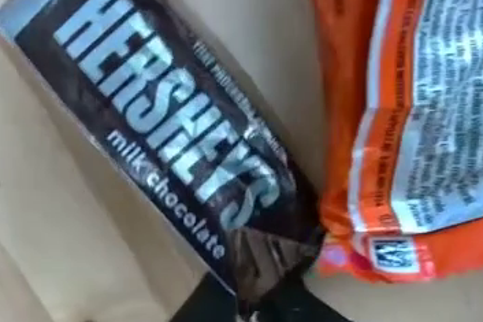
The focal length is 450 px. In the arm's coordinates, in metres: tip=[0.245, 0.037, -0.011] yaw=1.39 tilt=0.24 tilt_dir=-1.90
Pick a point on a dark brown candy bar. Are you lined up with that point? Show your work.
Dark brown candy bar: at (141, 81)
Going straight down, the gripper lands at: (256, 291)
Gap right in the image: about -0.020 m
Gap up in the image: about 0.049 m
Image right, in the arm's axes = (cos(yaw), sin(yaw)) = (cos(1.39), sin(1.39)) = (0.180, 0.984)
Image up, in the arm's axes = (-sin(yaw), cos(yaw)) = (-0.984, 0.180)
Move = gap right * image right + gap up * image up = -0.020 * (0.180, 0.984) + 0.049 * (-0.984, 0.180) = (-0.052, -0.011) m
New position = tip + move = (0.245, 0.037) + (-0.052, -0.011) = (0.193, 0.026) m
Length of the move = sqrt((-0.052)^2 + (-0.011)^2) = 0.053 m
Lined up (within 0.02 m)? 0.053 >= 0.02, so no
